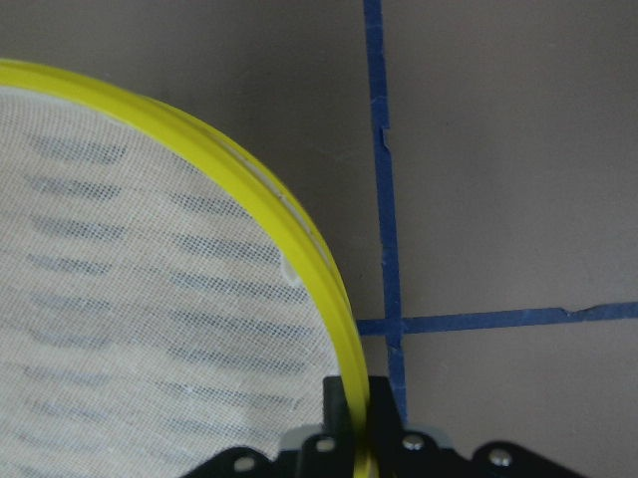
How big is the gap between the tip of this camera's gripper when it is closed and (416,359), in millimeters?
137

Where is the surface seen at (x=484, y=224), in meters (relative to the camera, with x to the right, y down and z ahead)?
(0.098, -0.009, 0.277)

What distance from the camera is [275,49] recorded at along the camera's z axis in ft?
0.877

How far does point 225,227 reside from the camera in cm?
15.7

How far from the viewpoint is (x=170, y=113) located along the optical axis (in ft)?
0.410

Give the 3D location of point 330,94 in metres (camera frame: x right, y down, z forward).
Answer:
(0.005, -0.084, 0.270)

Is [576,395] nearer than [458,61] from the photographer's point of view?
No

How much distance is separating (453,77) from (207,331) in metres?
0.200

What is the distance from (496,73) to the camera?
0.876ft

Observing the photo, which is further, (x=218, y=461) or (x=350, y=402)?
(x=350, y=402)

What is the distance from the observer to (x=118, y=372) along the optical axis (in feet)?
0.556

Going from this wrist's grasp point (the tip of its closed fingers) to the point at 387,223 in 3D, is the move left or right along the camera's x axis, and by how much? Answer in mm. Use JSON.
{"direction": "right", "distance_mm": 28}

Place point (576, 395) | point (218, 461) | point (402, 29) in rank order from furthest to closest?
1. point (576, 395)
2. point (402, 29)
3. point (218, 461)

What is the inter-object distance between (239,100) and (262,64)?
24 mm

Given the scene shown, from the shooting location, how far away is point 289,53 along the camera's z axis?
267mm

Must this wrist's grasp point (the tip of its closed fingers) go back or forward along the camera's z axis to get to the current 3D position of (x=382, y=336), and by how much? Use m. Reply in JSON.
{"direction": "forward", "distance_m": 0.126}

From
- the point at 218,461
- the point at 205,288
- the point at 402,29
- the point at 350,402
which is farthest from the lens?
the point at 402,29

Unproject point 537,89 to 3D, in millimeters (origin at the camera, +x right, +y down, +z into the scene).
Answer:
(125, -87, 268)

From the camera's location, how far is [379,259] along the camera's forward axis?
11.04 inches

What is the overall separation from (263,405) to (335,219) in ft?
0.440

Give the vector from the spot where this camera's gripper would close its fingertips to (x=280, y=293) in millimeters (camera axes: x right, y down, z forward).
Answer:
(-26, -39, 1)

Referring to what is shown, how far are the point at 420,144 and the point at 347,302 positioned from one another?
0.528 ft

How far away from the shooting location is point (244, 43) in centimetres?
26.7

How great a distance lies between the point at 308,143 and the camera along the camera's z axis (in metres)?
0.273

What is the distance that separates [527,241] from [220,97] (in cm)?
20.1

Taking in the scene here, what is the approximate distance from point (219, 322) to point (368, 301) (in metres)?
0.135

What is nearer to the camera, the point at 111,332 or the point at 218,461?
the point at 218,461
